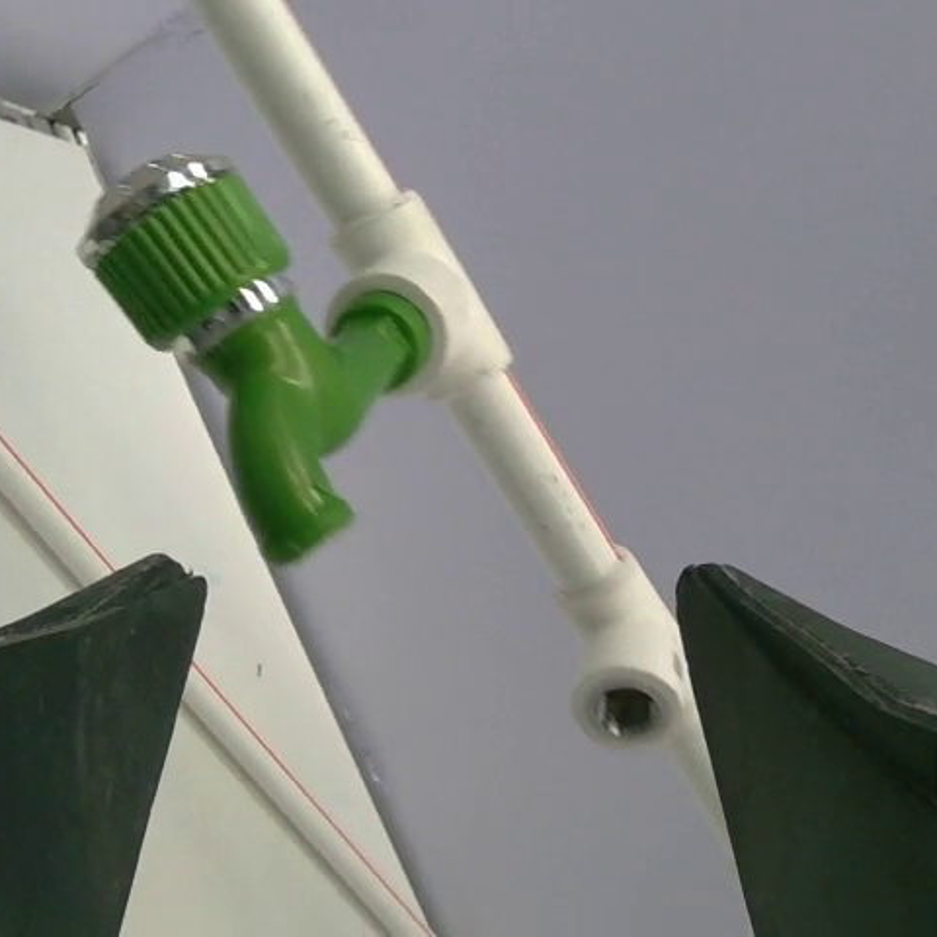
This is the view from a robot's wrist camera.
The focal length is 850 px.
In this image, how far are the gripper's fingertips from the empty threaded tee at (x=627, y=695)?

approx. 16.3 centimeters

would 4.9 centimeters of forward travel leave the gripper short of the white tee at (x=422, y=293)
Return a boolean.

true

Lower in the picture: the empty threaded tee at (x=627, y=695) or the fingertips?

the empty threaded tee at (x=627, y=695)

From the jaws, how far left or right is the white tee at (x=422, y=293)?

0.6 centimeters to the left

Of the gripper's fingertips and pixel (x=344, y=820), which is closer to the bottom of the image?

pixel (x=344, y=820)

